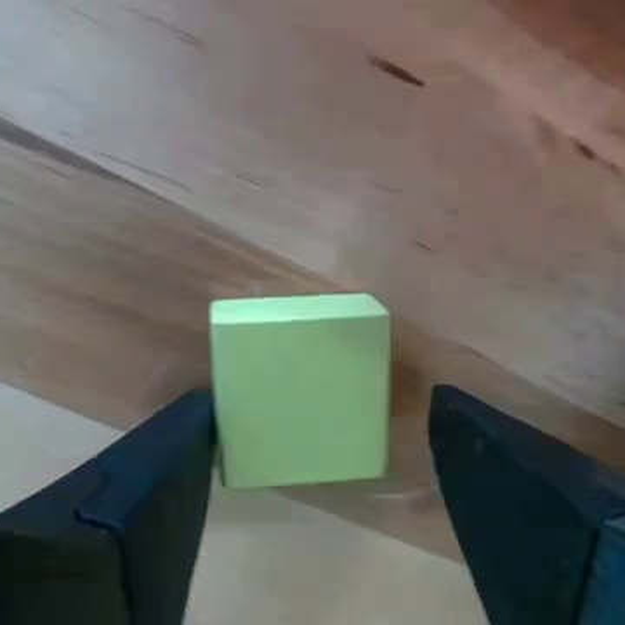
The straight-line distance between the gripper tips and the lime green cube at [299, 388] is 0.016m.
